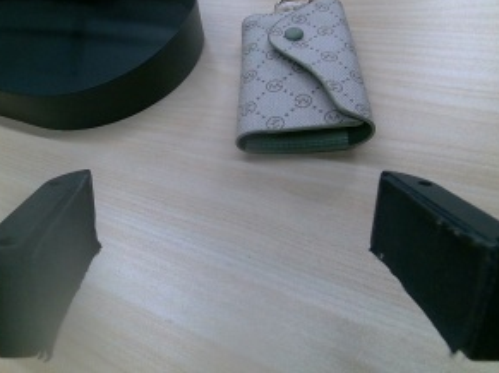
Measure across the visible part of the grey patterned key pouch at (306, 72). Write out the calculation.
Actual size ≈ 6.0 cm
Endpoints: (242, 72), (360, 72)
Size in the image = 360 - 242 = 118 px
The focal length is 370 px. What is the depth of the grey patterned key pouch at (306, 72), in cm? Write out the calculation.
Distance from the camera = focal length · actual size / size in the image = 370 · 6.0 / 118 = 18.8 cm
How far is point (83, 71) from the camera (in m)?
0.27
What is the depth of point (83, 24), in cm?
30.7
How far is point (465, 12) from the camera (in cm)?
23.0
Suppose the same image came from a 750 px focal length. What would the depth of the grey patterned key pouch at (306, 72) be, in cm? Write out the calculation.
Distance from the camera = focal length · actual size / size in the image = 750 · 6.0 / 118 = 38.1 cm
